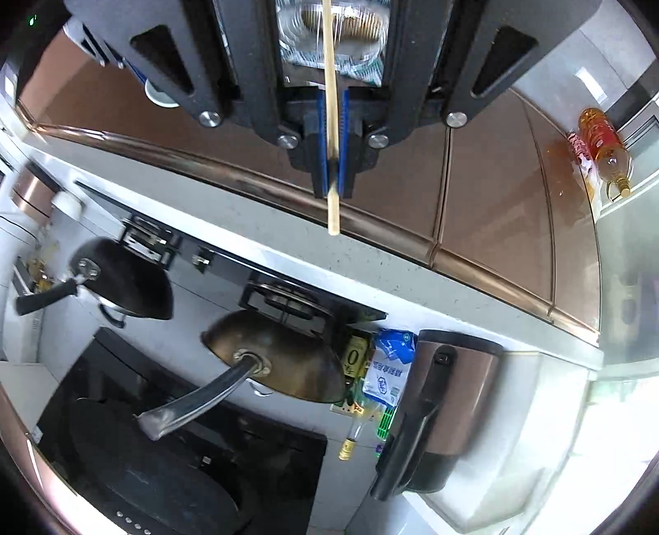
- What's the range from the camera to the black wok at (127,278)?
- Estimated at 15.6 inches.
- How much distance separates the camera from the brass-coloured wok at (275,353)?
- Approximately 15.7 inches.
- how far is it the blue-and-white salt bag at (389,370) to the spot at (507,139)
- Just about 21.3 inches.
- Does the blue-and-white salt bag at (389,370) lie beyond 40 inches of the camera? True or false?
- False.
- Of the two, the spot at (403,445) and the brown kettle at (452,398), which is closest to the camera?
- The spot at (403,445).
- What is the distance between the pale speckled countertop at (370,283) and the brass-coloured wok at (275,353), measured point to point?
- They're about 9.4 inches apart.
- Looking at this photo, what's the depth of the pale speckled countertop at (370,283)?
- Estimated at 10.0 inches.
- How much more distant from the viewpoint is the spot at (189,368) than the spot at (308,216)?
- About 16.7 inches.
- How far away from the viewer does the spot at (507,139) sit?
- The depth is 15.5 inches.
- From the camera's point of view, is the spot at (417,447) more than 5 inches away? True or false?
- True.
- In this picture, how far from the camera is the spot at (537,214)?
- It's about 13.6 inches away.
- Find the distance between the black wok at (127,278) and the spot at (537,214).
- ~31.9 inches
